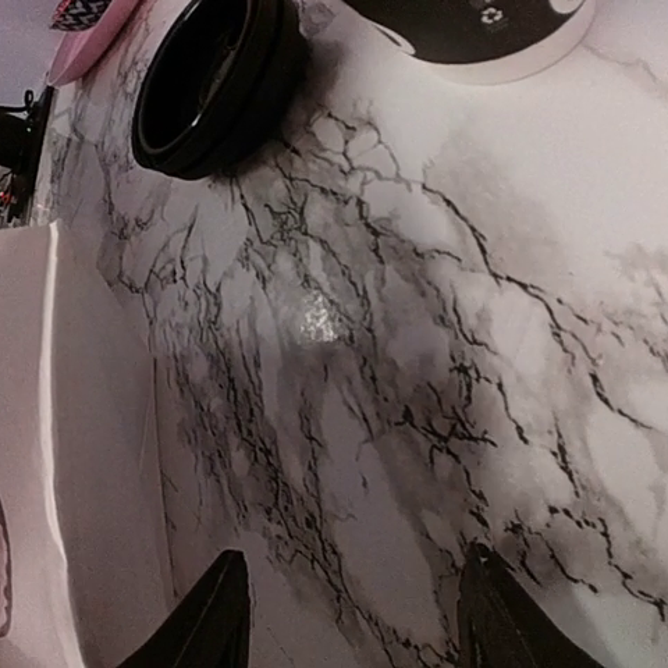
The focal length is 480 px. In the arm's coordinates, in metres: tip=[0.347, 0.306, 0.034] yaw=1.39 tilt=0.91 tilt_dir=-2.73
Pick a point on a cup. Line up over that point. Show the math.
Cup: pixel (469, 41)
Going straight down, the gripper lands at: (407, 554)
Error right in the picture ~ 0.039 m
Error up in the picture ~ 0.119 m
Picture right, in the arm's axes = (cos(yaw), sin(yaw)) = (cos(1.39), sin(1.39)) = (0.180, 0.984)
Picture up, in the arm's axes = (-sin(yaw), cos(yaw)) = (-0.984, 0.180)
Move = error right * picture right + error up * picture up = 0.039 * (0.180, 0.984) + 0.119 * (-0.984, 0.180) = (-0.110, 0.060) m
New position = tip + move = (0.347, 0.306) + (-0.110, 0.060) = (0.237, 0.366) m
Length of the move = sqrt((-0.110)**2 + 0.060**2) = 0.125 m
Lined up to begin with (within 0.02 m)? 0.125 >= 0.02, so no
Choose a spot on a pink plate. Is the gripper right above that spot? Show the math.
Pink plate: pixel (84, 48)
Going straight down, the gripper lands at: (407, 554)
Error right in the picture ~ -0.273 m
Error up in the picture ~ 0.356 m
Picture right, in the arm's axes = (cos(yaw), sin(yaw)) = (cos(1.39), sin(1.39)) = (0.180, 0.984)
Picture up, in the arm's axes = (-sin(yaw), cos(yaw)) = (-0.984, 0.180)
Move = error right * picture right + error up * picture up = -0.273 * (0.180, 0.984) + 0.356 * (-0.984, 0.180) = (-0.399, -0.205) m
New position = tip + move = (0.347, 0.306) + (-0.399, -0.205) = (-0.052, 0.101) m
Length of the move = sqrt((-0.399)**2 + (-0.205)**2) = 0.449 m
Lined up (within 0.02 m)? 0.449 >= 0.02, so no
